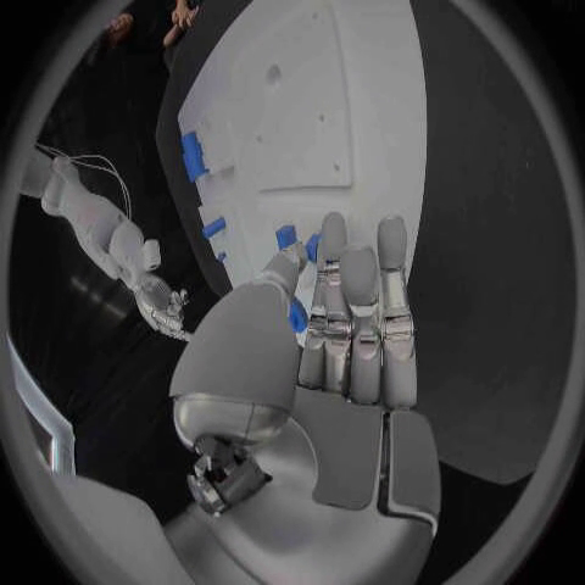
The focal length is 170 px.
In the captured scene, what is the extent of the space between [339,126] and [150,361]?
1254 millimetres

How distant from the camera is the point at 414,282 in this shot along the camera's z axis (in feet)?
0.369

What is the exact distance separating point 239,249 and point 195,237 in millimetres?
353

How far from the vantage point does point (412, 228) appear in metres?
0.094

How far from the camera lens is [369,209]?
0.353ft

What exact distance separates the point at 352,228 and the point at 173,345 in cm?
115.8

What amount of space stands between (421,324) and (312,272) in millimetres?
118

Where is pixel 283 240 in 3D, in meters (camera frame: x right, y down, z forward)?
(-0.012, -0.040, 0.151)

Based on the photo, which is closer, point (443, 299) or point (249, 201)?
point (443, 299)

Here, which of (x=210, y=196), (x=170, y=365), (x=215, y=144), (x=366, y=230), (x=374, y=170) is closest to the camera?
(x=374, y=170)

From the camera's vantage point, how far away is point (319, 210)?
13.0cm

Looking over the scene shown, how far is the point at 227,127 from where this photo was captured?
0.147 metres

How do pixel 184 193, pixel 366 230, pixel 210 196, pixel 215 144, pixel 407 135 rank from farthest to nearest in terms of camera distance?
pixel 184 193 > pixel 210 196 > pixel 215 144 > pixel 366 230 > pixel 407 135

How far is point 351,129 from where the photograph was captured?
0.086 metres

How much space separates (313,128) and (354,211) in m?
0.058

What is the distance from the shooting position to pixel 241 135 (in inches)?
5.59

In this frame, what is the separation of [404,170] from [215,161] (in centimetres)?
22.8

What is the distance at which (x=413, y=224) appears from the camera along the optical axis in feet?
0.303

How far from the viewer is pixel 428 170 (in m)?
0.070

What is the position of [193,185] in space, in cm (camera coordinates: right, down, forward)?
(-25.4, -21.4, 33.1)

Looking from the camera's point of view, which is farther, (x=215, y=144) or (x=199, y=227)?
(x=199, y=227)

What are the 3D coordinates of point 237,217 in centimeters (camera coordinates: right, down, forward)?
(-9.0, -9.3, 23.3)

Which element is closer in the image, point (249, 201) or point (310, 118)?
point (310, 118)
